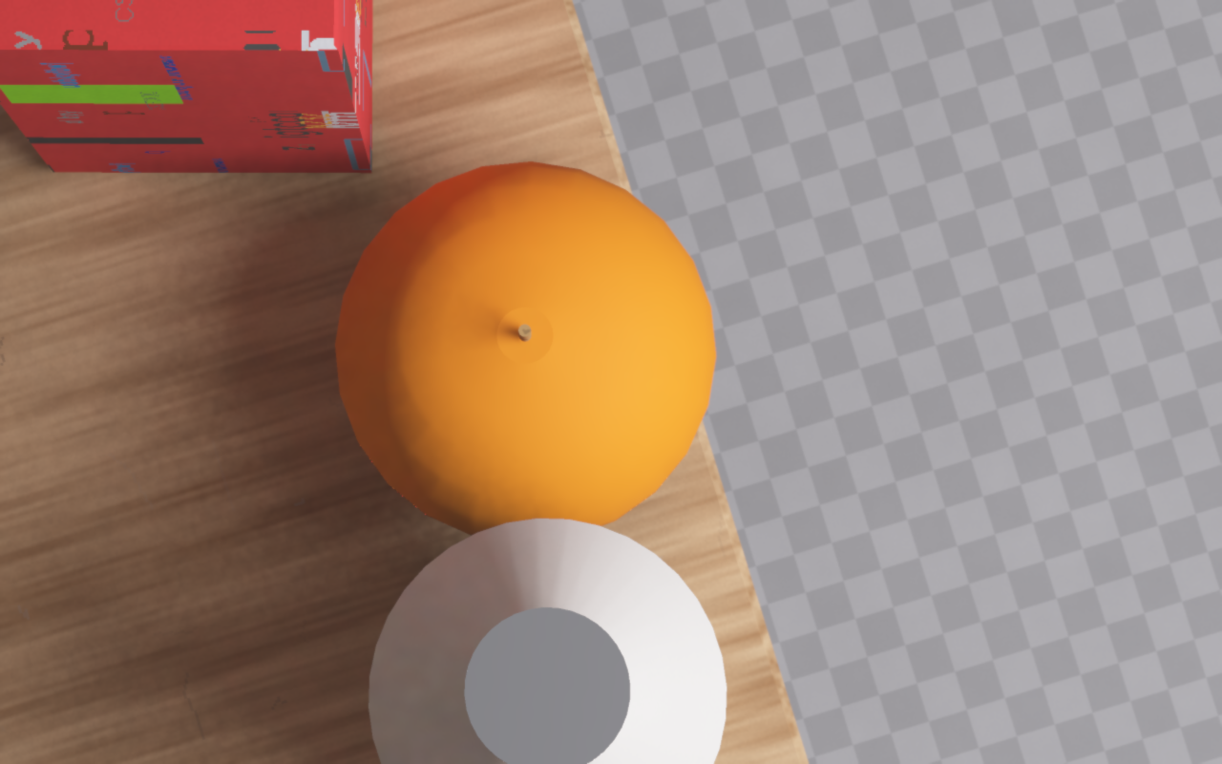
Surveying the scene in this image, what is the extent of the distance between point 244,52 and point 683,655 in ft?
0.462

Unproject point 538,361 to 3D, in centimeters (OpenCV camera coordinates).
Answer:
(-1.4, -0.4, 97.2)

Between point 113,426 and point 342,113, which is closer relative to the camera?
point 342,113

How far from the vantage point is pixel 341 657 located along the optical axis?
1039 mm

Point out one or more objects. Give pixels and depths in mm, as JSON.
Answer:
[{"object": "bottle", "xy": [547, 655], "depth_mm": 872}]

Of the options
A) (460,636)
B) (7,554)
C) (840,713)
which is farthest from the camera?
(840,713)

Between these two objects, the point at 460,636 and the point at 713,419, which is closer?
the point at 460,636

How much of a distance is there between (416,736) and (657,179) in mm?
964

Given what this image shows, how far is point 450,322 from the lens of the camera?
97.4 centimetres

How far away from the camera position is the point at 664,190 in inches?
73.22

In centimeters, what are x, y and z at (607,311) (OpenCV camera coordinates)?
(-0.1, -1.4, 97.5)

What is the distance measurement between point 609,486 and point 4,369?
0.144 metres

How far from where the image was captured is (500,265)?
3.200ft

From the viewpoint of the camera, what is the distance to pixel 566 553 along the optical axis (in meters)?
0.914

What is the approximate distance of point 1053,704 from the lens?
1.844 meters

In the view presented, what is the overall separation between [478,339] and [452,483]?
0.104 feet

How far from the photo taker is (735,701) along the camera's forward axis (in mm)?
1039

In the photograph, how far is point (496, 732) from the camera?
87.1 centimetres
